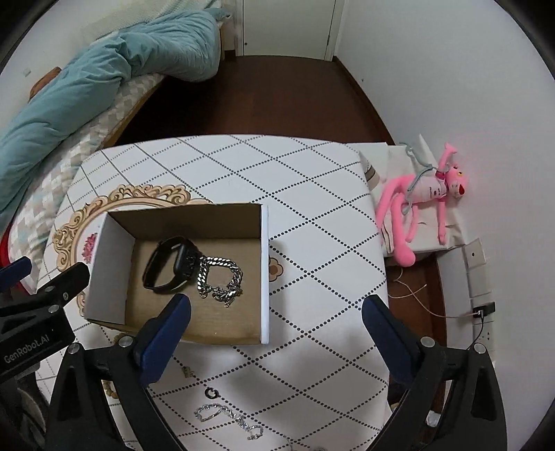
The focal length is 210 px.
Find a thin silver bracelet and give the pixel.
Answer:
(238, 421)

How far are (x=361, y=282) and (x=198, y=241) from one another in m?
0.20

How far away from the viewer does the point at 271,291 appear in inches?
8.99

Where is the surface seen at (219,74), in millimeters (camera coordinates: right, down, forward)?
(-451, -1279, 1293)

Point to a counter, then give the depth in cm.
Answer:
(312,180), 29.5 cm

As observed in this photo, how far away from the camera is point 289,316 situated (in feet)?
0.71

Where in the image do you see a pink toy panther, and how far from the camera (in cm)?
(426, 187), 53.9 cm

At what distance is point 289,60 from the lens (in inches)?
58.20

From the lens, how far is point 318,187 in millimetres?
291

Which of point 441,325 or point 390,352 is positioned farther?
point 441,325

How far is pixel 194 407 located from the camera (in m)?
0.17

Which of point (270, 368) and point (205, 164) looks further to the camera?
point (205, 164)

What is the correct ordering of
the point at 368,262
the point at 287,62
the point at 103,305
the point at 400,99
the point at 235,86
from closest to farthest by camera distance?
the point at 103,305, the point at 368,262, the point at 400,99, the point at 235,86, the point at 287,62

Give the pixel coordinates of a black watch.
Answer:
(170, 264)

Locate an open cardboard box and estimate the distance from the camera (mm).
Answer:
(265, 278), 162 mm

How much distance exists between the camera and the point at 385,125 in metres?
0.95

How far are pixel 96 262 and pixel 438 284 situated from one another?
0.92 metres

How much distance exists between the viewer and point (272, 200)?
277 millimetres

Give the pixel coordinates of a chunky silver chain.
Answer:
(219,281)

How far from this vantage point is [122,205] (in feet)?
0.86

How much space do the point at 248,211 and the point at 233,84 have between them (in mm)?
1456

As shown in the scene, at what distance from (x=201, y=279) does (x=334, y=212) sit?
0.18 m

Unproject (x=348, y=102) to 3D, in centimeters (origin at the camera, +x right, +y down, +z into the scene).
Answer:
(48.3, -88.8, 117.1)
